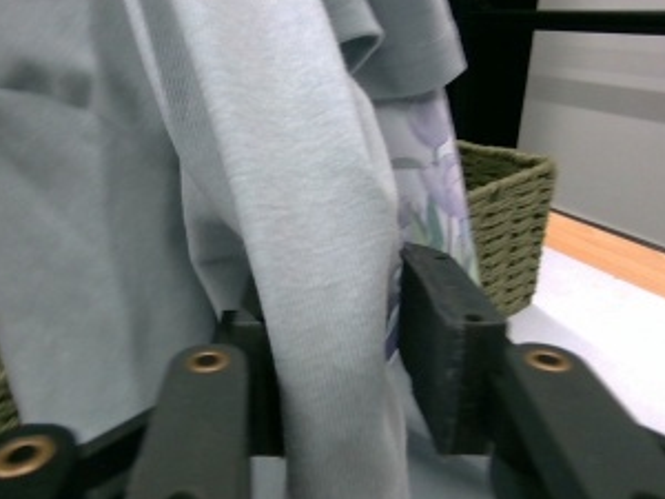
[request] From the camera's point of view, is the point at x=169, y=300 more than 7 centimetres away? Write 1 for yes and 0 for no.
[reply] 1
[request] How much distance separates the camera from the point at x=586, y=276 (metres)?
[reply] 0.408 metres from the camera.
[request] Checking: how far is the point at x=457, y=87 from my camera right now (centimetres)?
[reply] Depth: 141.7 centimetres.
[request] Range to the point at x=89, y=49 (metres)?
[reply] About 0.134 metres from the camera.
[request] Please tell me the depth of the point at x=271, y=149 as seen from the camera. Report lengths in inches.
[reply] Roughly 3.3 inches.
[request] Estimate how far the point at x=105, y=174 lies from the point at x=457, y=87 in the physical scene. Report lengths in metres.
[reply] About 1.427 metres apart.
